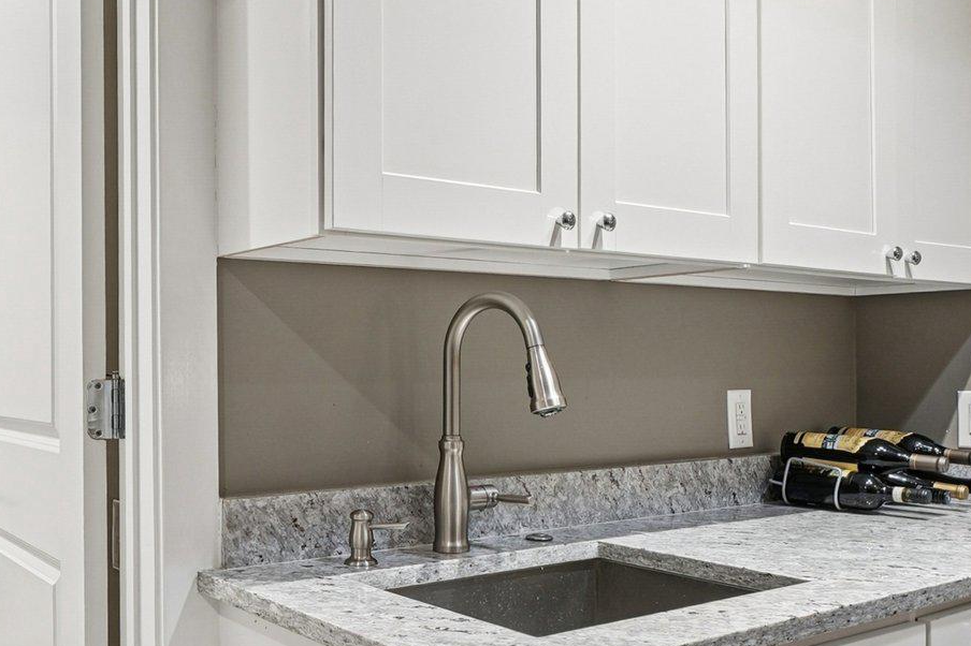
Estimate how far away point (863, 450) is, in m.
1.921
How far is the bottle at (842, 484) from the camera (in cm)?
204.2
